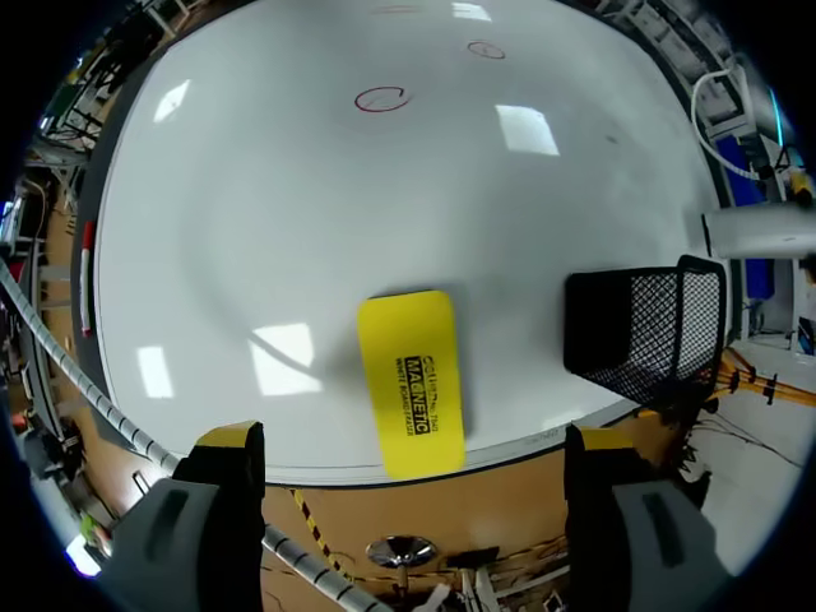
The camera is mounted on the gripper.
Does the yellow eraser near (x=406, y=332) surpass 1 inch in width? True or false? True.
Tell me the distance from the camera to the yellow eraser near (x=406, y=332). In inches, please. 5.3 inches.
